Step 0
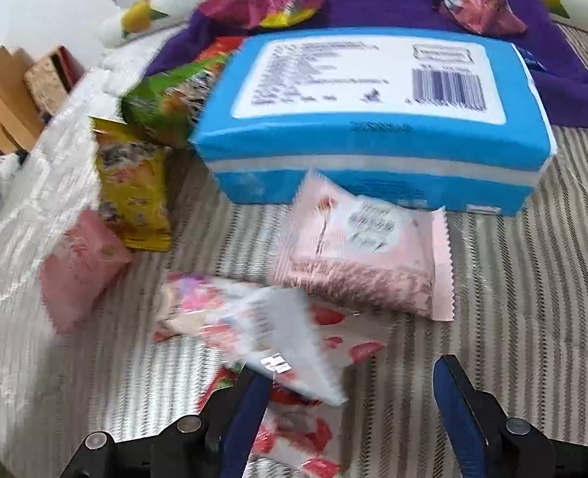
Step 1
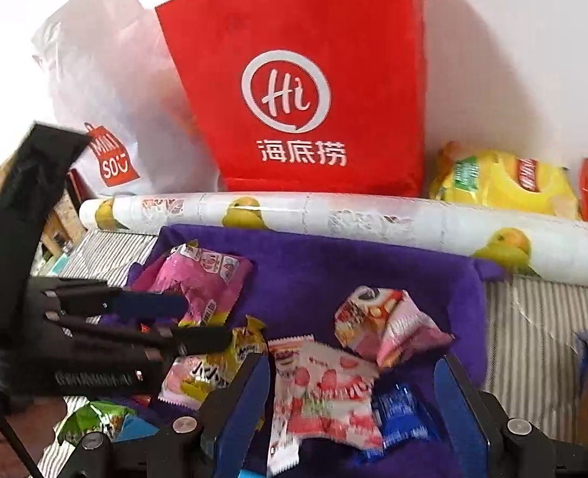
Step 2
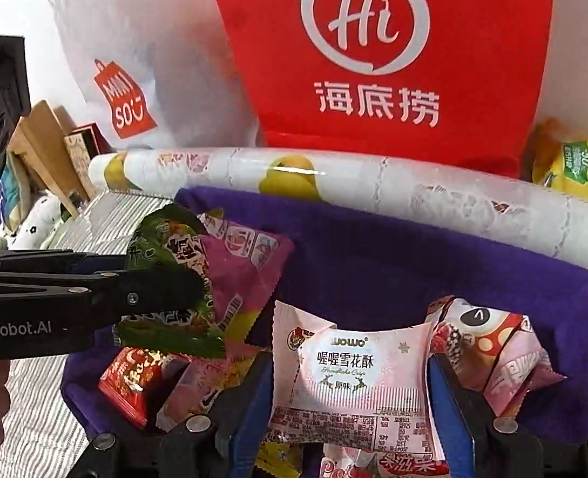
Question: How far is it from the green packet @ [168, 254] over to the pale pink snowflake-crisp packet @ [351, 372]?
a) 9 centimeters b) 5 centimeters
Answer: a

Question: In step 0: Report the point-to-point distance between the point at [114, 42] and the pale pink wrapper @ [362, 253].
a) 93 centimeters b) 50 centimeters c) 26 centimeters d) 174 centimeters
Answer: b

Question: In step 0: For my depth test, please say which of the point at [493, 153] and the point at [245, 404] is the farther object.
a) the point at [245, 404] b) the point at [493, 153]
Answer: b

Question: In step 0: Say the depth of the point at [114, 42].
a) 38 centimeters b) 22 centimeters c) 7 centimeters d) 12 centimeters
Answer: a

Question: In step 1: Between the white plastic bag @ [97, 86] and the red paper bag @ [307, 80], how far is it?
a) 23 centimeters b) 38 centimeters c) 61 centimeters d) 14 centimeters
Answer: a

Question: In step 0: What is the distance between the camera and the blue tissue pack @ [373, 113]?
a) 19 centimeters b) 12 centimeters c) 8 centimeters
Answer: b

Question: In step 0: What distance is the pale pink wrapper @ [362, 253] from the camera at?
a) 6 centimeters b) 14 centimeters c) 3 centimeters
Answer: b

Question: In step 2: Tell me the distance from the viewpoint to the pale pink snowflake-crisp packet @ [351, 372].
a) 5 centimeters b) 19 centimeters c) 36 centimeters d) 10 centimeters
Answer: d

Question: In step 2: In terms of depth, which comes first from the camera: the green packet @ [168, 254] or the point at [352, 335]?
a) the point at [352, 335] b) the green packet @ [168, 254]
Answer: a

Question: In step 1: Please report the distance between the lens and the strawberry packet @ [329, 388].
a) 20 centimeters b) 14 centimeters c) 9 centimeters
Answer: a

